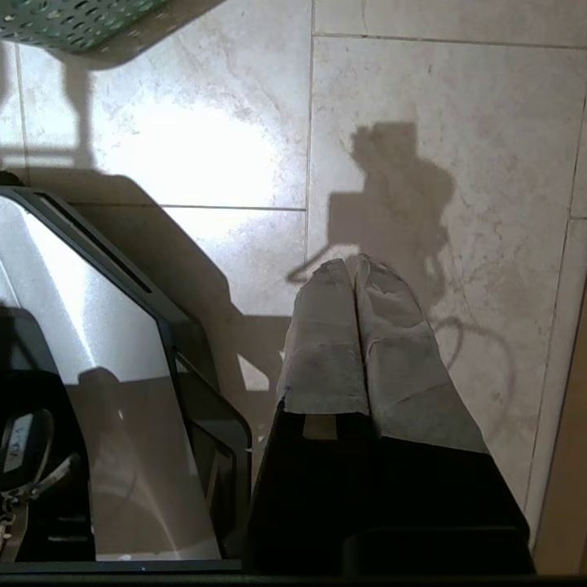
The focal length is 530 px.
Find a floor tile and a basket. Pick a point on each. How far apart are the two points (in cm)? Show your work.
Floor tile: pixel (446, 135), depth ≈ 62.3 cm
Basket: pixel (68, 25), depth ≈ 45.8 cm
Gap across the image ≈ 38.0 cm
Depth gap = 62.3 − 45.8 = 16.5 cm
Straight-line distance = √(gap across the image² + depth gap²) = √(38.0² + 16.5²) = 41.4 cm
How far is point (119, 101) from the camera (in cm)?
59.9
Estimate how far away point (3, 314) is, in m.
0.41
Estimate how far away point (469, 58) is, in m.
0.60
